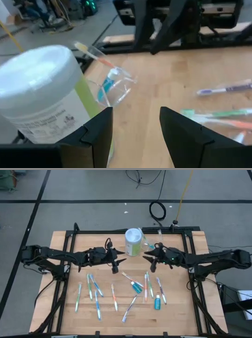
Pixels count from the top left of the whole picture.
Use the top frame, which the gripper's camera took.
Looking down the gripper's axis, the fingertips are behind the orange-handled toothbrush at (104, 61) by 12.9 inches.
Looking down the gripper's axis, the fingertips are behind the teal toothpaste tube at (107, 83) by 10.4 inches.
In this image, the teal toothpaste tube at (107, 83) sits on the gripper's left.
